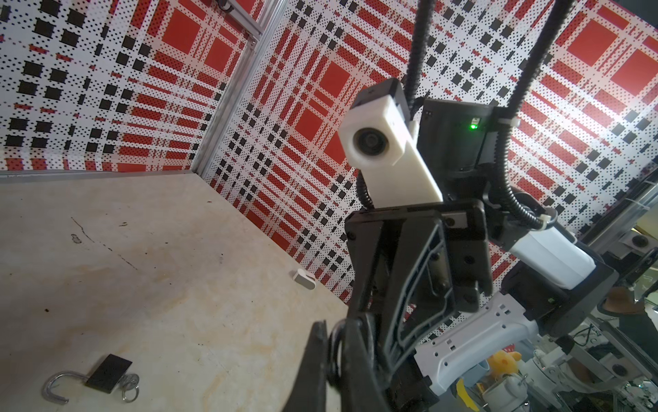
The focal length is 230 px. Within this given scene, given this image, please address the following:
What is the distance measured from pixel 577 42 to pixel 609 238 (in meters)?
0.438

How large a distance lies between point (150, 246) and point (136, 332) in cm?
16.9

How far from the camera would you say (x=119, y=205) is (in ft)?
1.584

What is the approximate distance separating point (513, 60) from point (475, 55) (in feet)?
0.292

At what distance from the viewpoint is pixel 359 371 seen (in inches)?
2.65

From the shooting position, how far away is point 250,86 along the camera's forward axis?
73.4 centimetres

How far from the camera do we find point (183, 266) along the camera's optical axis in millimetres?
462

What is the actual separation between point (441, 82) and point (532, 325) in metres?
0.536

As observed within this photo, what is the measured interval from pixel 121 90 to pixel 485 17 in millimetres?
858

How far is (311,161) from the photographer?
28.49 inches

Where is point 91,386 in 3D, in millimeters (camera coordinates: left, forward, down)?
(279, 266, 195)

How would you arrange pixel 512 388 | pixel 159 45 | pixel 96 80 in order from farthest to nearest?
1. pixel 512 388
2. pixel 159 45
3. pixel 96 80

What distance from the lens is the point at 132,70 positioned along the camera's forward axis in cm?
49.4

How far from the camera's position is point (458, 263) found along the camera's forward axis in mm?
155

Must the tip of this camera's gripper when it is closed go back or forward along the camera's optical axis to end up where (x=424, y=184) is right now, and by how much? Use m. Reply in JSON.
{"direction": "forward", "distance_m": 0.064}

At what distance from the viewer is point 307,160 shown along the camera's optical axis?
726 millimetres

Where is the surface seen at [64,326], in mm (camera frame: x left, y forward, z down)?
(344, 295, 146)

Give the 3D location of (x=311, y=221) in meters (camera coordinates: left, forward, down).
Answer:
(0.072, 0.754, 0.054)

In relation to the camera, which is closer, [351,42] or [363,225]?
[363,225]

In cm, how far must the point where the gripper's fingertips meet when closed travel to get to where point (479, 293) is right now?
11.2

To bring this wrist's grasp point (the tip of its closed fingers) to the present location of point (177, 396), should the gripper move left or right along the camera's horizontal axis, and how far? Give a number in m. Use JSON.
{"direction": "left", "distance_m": 0.208}

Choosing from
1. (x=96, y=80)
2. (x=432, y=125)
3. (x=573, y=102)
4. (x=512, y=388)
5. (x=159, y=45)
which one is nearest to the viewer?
(x=432, y=125)

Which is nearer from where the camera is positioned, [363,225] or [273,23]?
[363,225]

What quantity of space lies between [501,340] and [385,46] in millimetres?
666

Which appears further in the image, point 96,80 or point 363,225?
point 96,80

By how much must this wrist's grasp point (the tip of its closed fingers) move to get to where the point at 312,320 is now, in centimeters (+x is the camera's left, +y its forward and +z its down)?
(5.1, 46.6, 21.3)

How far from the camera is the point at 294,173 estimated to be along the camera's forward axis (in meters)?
0.743
